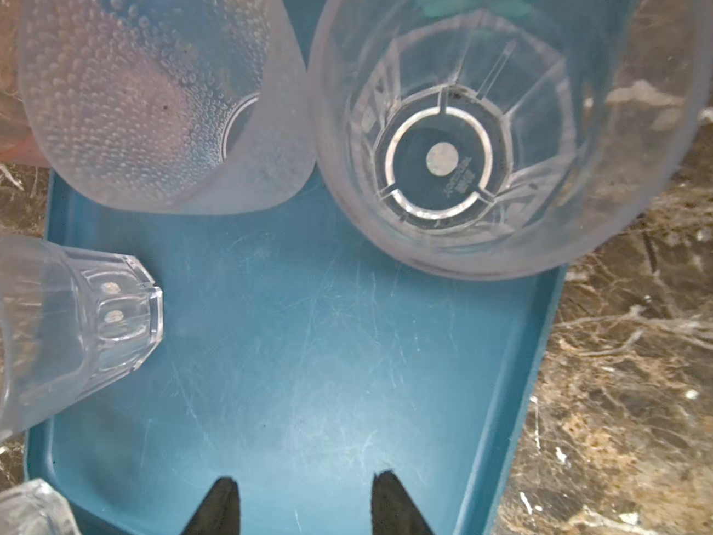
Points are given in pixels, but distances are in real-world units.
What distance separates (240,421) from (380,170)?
145 mm

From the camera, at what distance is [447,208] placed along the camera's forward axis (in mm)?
178

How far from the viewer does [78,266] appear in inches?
5.92

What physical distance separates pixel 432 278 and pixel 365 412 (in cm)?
7.1

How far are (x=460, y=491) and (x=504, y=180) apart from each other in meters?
0.14

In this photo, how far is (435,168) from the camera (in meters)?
0.18

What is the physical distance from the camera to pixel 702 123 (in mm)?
173

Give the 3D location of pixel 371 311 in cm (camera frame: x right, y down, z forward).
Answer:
(0.6, 2.1, 18.4)

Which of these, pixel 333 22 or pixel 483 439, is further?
pixel 483 439

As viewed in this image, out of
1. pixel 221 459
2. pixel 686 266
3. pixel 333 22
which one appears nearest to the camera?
pixel 333 22

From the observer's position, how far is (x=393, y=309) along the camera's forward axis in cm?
18.3

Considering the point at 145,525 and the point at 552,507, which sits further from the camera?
the point at 145,525

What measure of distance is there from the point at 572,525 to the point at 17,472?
0.34 m

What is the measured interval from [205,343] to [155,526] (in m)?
0.12

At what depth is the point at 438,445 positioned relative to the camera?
18.4 centimetres

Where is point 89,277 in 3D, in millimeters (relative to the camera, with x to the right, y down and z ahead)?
(-122, 4, 153)

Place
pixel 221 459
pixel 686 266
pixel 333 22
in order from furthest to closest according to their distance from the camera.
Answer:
pixel 221 459
pixel 686 266
pixel 333 22

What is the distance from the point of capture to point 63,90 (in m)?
0.10

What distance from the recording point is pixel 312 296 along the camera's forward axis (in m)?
0.19

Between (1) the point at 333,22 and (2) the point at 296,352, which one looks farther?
(2) the point at 296,352

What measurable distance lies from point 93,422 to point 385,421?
0.596 ft

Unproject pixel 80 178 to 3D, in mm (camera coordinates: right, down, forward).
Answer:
(-77, -23, 95)

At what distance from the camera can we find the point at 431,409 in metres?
0.18
